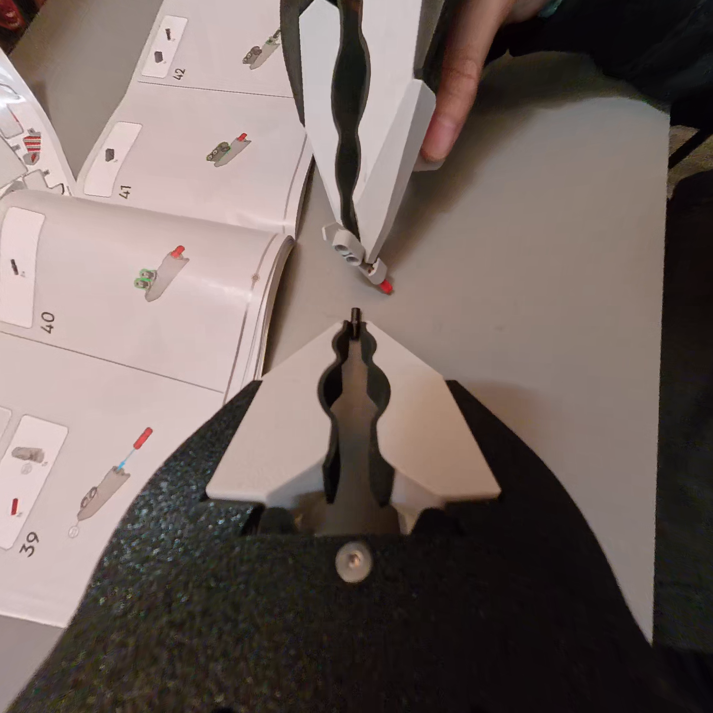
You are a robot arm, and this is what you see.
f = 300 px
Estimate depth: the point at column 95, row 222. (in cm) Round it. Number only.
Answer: 14
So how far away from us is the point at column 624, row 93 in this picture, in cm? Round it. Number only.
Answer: 18
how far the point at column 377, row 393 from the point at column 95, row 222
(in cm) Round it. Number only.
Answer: 15
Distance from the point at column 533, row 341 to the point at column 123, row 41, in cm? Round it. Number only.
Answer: 32
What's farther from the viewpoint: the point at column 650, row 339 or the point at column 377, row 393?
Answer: point at column 650, row 339
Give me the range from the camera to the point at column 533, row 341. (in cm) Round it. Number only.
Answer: 15
